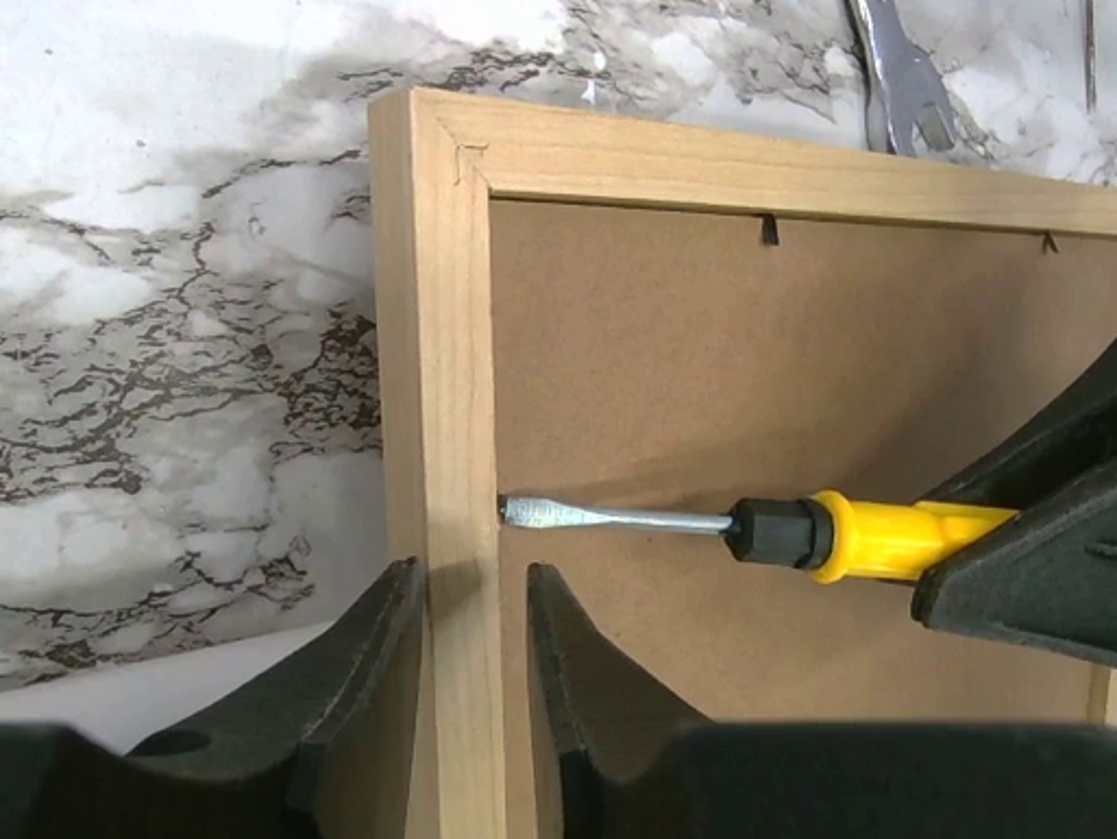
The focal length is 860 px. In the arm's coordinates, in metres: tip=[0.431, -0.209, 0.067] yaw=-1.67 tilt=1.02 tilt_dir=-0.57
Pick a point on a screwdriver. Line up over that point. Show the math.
Screwdriver: pixel (826, 534)
Where the gripper would land: (450, 578)
Offset right in the image ≈ 0.073 m
Offset up in the image ≈ 0.005 m
Image right, in the arm's axes = (cos(yaw), sin(yaw)) = (cos(-1.67), sin(-1.67)) = (-0.099, -0.995)
Image up, in the arm's axes = (-sin(yaw), cos(yaw)) = (0.995, -0.099)
Move = offset right * image right + offset up * image up = 0.073 * (-0.099, -0.995) + 0.005 * (0.995, -0.099) = (-0.002, -0.073) m
New position = tip + move = (0.431, -0.209) + (-0.002, -0.073) = (0.429, -0.282) m
Length of the move = sqrt((-0.002)^2 + (-0.073)^2) = 0.073 m
Already lined up (within 0.02 m)? 0.073 >= 0.02, so no
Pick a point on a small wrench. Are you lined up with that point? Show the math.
Small wrench: pixel (909, 99)
Where the gripper would land: (450, 578)
Offset right in the image ≈ 0.204 m
Offset up in the image ≈ 0.147 m
Image right, in the arm's axes = (cos(yaw), sin(yaw)) = (cos(-1.67), sin(-1.67)) = (-0.099, -0.995)
Image up, in the arm's axes = (-sin(yaw), cos(yaw)) = (0.995, -0.099)
Move = offset right * image right + offset up * image up = 0.204 * (-0.099, -0.995) + 0.147 * (0.995, -0.099) = (0.126, -0.218) m
New position = tip + move = (0.431, -0.209) + (0.126, -0.218) = (0.557, -0.427) m
Length of the move = sqrt(0.126^2 + (-0.218)^2) = 0.252 m
Lined up (within 0.02 m)? 0.252 >= 0.02, so no
